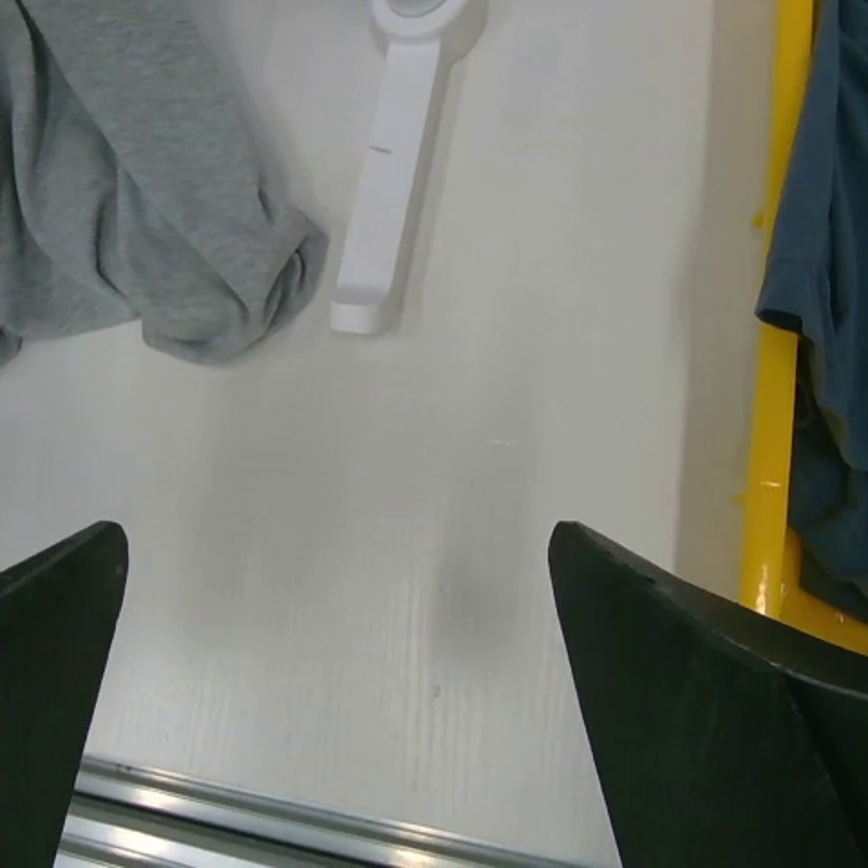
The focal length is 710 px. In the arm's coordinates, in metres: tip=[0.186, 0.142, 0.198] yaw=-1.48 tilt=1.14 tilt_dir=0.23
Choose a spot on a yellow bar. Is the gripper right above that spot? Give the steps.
Yellow bar: pixel (771, 443)
Where the gripper would land: (460, 581)
Gap right in the image ≈ 0.119 m
Gap up in the image ≈ 0.042 m
Image right, in the arm's axes = (cos(yaw), sin(yaw)) = (cos(-1.48), sin(-1.48)) = (0.091, -0.996)
Image up, in the arm's axes = (-sin(yaw), cos(yaw)) = (0.996, 0.091)
Move = gap right × image right + gap up × image up = 0.119 × (0.091, -0.996) + 0.042 × (0.996, 0.091) = (0.053, -0.115) m
Goal = tip + move = (0.186, 0.142) + (0.053, -0.115) = (0.239, 0.027) m
Distance to move = √(0.053² + (-0.115)²) = 0.127 m
Lined up (within 0.02 m)? 0.127 ≥ 0.02, so no
